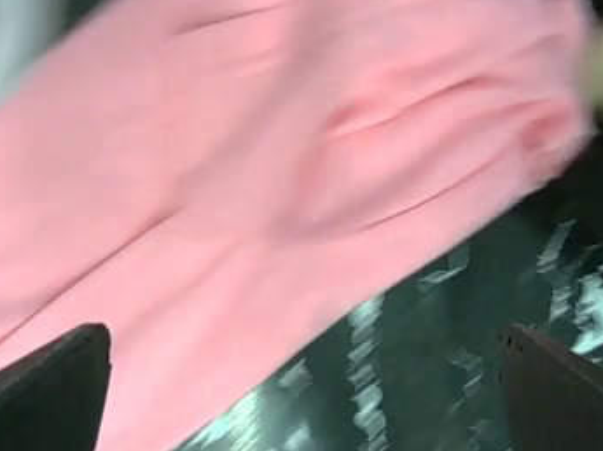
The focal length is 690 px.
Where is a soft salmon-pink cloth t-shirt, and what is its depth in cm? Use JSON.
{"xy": [331, 79], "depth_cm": 29.7}
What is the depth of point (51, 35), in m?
0.291
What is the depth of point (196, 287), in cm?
31.4
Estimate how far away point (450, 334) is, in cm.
34.5
